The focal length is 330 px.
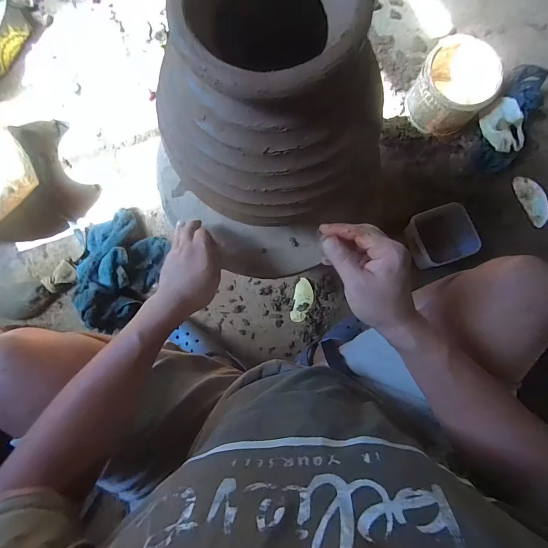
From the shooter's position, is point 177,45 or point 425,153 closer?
point 177,45

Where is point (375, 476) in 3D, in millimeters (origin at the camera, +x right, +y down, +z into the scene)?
(77, 154, 250)

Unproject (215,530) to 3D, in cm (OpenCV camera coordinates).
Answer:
(-3.7, 16.1, 20.7)

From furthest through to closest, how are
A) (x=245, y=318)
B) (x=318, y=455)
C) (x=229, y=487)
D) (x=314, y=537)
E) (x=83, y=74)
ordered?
1. (x=83, y=74)
2. (x=245, y=318)
3. (x=318, y=455)
4. (x=229, y=487)
5. (x=314, y=537)

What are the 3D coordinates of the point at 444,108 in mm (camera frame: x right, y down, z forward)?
(404, -392, 774)

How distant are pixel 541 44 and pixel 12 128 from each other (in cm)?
144.1

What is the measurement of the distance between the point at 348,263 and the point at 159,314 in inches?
9.37

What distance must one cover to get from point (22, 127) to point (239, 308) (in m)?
0.731

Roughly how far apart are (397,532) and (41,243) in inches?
37.67

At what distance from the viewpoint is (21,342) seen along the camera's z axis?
1.352 ft

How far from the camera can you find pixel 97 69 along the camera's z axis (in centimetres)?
91.6

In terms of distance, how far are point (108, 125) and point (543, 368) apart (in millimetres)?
1230

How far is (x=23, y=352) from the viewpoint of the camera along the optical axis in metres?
0.406

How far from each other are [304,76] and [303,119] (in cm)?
4.0

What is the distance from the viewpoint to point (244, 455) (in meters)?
0.282

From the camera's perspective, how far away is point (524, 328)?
44.5 centimetres

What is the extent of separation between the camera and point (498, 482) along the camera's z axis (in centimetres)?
29.0

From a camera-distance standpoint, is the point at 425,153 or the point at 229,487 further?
the point at 425,153

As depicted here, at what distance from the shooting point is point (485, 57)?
0.743 m

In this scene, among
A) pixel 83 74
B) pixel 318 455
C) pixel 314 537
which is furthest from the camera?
pixel 83 74

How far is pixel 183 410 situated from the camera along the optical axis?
48.6 centimetres

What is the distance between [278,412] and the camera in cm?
35.4
